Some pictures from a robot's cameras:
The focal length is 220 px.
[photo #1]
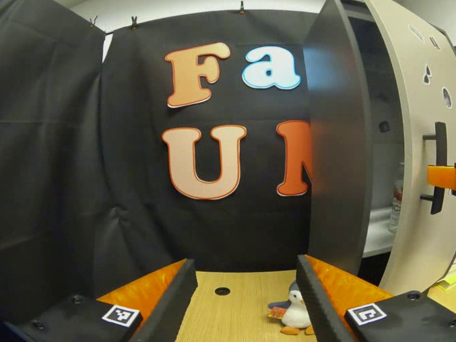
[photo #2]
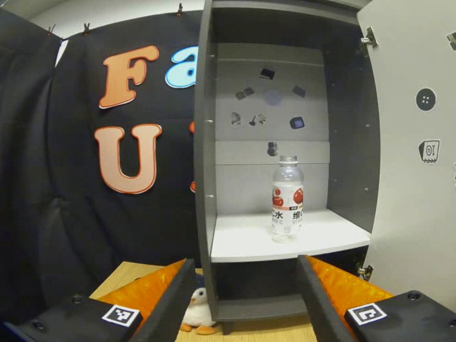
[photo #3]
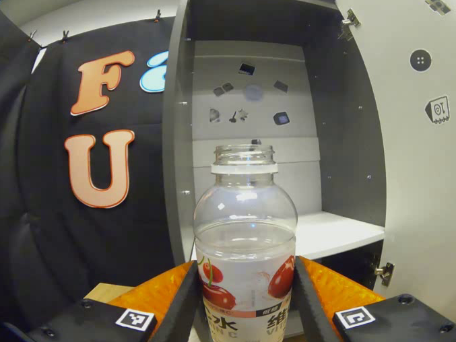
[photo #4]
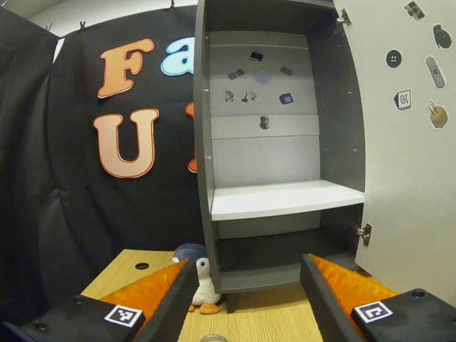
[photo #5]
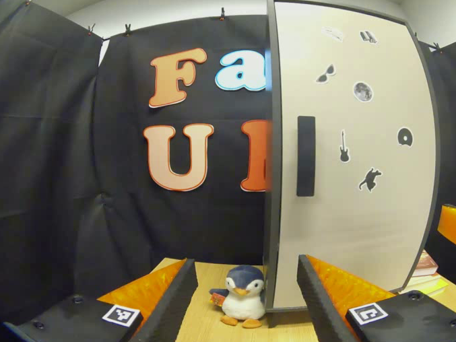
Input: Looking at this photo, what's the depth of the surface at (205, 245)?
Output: 903mm
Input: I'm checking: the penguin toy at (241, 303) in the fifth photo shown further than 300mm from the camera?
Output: Yes
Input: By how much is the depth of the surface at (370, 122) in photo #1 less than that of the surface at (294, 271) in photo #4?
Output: 151mm
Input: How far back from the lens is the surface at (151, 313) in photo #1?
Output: 78mm
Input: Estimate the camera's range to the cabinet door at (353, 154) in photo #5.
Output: 331mm
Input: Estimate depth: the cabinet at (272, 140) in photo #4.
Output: 662mm
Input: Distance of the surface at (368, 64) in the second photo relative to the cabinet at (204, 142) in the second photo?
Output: 414mm
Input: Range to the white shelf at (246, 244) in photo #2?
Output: 414mm
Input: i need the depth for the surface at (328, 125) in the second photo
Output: 619mm
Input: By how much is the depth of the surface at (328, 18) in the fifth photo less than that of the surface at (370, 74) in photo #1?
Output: 240mm
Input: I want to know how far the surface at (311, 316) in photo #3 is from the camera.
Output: 71mm
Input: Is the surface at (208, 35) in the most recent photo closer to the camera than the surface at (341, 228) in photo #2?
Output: No
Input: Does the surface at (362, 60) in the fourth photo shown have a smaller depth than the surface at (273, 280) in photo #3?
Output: No
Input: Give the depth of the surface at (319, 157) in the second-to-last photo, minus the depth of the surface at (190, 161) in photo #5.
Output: -209mm
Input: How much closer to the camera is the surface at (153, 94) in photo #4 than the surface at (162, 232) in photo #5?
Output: 125mm
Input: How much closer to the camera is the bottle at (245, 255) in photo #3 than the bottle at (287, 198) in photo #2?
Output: 308mm
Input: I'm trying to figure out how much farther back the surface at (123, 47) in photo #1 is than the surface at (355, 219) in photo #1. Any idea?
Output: 447mm
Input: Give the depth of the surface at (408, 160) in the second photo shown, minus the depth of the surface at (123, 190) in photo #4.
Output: -578mm
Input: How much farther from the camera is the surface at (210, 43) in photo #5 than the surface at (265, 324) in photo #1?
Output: 368mm
